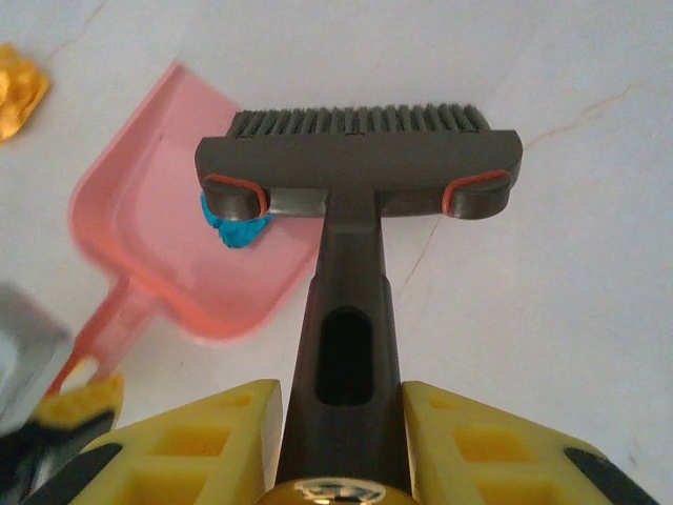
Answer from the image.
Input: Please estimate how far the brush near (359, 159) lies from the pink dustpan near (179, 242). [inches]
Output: The real-world distance between the brush near (359, 159) and the pink dustpan near (179, 242) is approximately 5.9 in.
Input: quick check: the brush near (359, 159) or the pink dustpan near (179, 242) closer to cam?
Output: From the camera's viewpoint, the closer of the brush near (359, 159) and the pink dustpan near (179, 242) is the brush.
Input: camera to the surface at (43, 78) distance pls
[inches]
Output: From the look of it, the surface at (43, 78) is 10.2 in from the camera.
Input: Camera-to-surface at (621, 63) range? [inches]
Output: Measured from the camera, the surface at (621, 63) is 9.6 in away.
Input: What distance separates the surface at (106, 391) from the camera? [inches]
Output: The photo places the surface at (106, 391) at a depth of 8.6 in.
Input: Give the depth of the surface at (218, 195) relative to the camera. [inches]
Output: From the lens, the surface at (218, 195) is about 6.3 in away.
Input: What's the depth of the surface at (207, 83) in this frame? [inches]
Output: From the viewpoint of this photo, the surface at (207, 83) is 10.1 in away.
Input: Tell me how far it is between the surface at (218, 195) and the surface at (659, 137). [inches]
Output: As the crow flies, the surface at (218, 195) to the surface at (659, 137) is 10.1 in.
